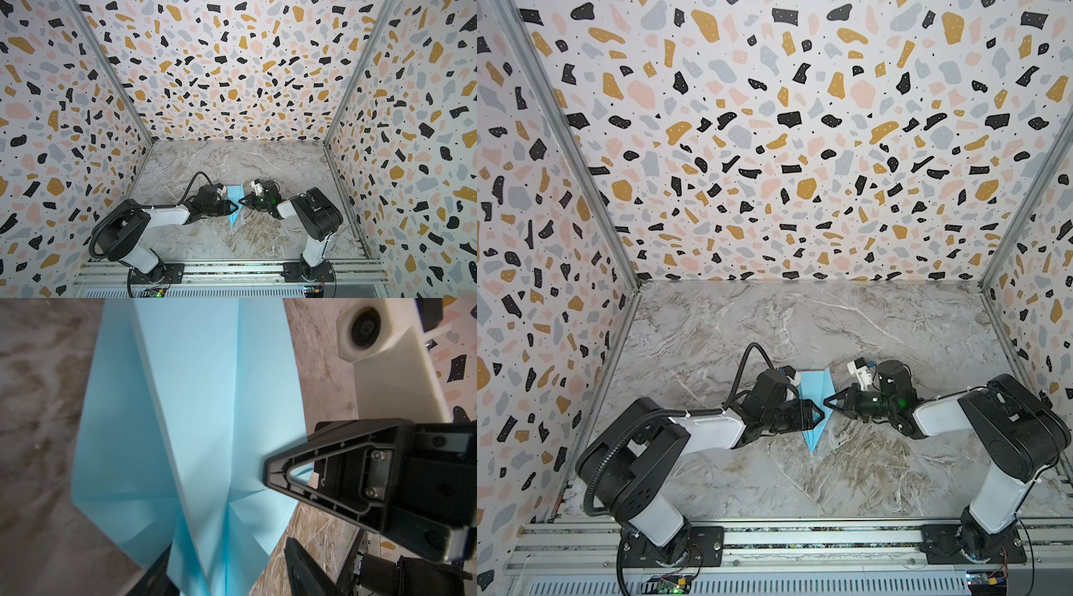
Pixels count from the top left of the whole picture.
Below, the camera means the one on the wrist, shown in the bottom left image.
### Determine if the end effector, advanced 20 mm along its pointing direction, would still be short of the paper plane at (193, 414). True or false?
False.

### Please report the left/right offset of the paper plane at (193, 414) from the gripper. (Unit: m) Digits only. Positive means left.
0.017

